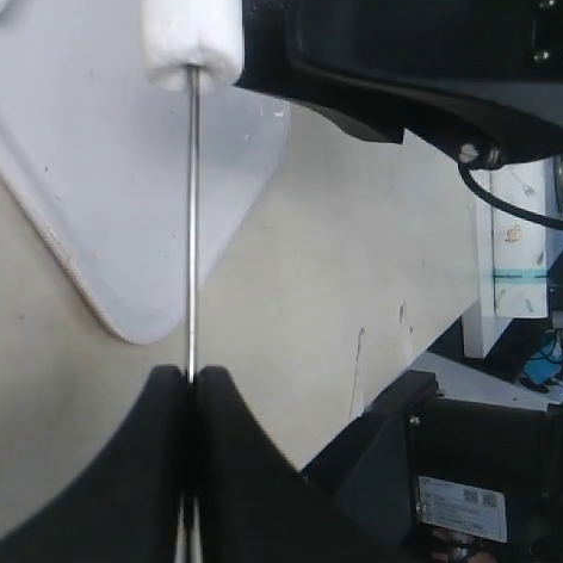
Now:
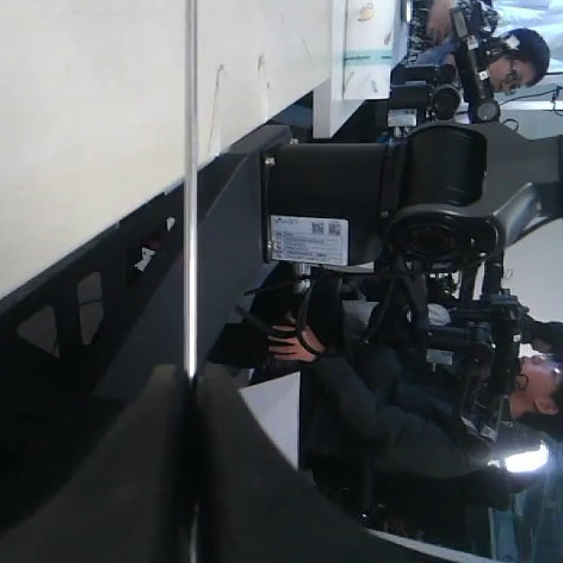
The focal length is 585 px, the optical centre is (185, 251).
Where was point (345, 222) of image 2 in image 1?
[501, 495]
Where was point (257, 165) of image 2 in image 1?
[401, 425]
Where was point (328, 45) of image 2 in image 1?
[475, 265]
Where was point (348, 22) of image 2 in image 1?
[496, 241]
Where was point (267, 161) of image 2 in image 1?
[412, 420]
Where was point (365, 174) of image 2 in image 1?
[521, 446]
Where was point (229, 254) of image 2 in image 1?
[374, 518]
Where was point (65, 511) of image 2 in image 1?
on the gripper
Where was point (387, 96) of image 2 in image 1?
[545, 315]
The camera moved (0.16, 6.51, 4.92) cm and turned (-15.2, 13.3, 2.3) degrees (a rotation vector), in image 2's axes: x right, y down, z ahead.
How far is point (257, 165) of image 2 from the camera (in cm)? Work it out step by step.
In image 1: (401, 425)
Lens distortion: small
Corrected for the turn = (401, 425) rotated by (15.2, -13.3, -2.3) degrees = (254, 254)
Parallax in y = 254 - 165 = 89 px
Pixels from centre = 254 - 251 = 3 px
Depth = (focal length × move down - pixels from centre × move ahead) / parallax = (585 × 6.51 - 3 × 4.92) / 89 = (3808.35 - 14.76) / 89 = 3793.59 / 89 = 42.6 cm
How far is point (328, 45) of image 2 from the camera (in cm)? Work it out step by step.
In image 1: (475, 265)
Lens distortion: small
Corrected for the turn = (475, 265) rotated by (15.2, -13.3, -2.3) degrees = (324, 103)
Parallax in y = 103 - 45 = 58 px
Pixels from centre = 103 - 251 = -148 px
Depth = (focal length × move down - pixels from centre × move ahead) / parallax = (585 × 6.51 - (-148) × 4.92) / 58 = (3808.35 - (-728.16)) / 58 = 4536.51 / 58 = 78.2 cm
